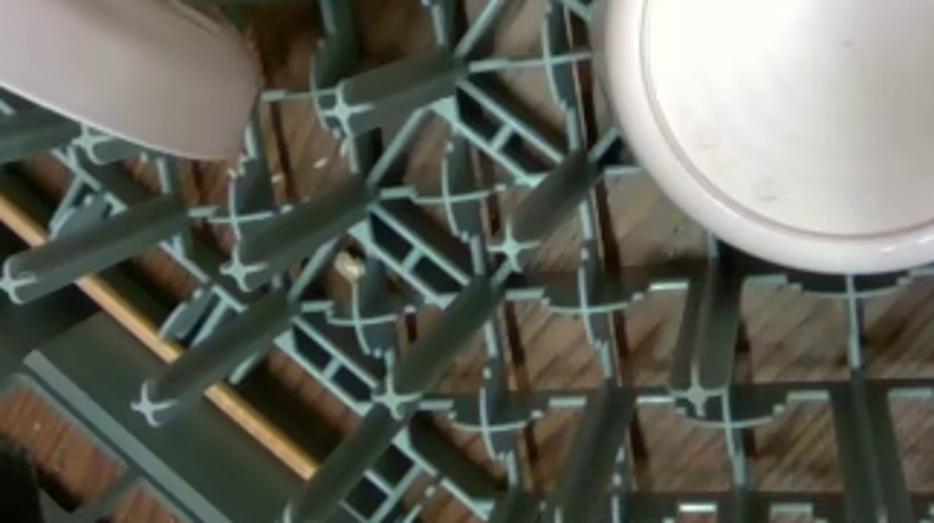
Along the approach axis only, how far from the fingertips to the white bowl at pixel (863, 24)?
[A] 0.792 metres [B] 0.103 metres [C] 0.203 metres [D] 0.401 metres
[B]
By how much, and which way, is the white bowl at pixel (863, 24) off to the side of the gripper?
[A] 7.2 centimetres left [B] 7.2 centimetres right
[B]
